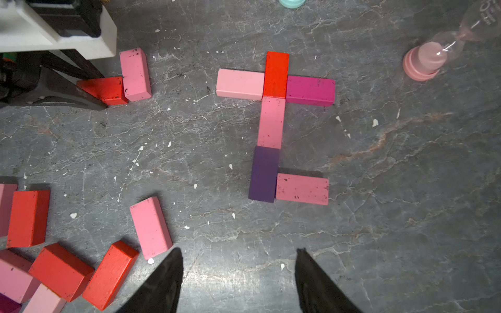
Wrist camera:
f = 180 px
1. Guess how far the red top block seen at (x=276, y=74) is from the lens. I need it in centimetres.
22.4 centimetres.
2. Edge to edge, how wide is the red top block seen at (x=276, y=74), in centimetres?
2.9 centimetres.
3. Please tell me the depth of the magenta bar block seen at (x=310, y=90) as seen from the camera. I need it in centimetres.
22.1 centimetres.
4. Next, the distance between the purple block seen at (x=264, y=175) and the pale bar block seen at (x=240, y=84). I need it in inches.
4.4 inches.
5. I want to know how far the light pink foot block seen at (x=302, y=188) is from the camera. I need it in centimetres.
20.5 centimetres.
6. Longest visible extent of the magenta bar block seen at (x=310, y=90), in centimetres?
6.0 centimetres.
